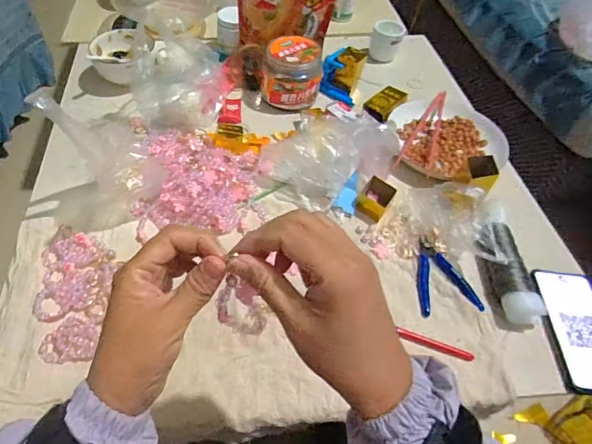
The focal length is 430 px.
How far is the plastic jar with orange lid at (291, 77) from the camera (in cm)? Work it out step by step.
Opposite edges: (291, 35), (291, 110)
Actual size ~ 13.9 cm
Size in pixels = 110 - 35 = 75 px
Distance = focal length * actual size / size in pixels = 430 * 13.9 / 75 = 79.7 cm
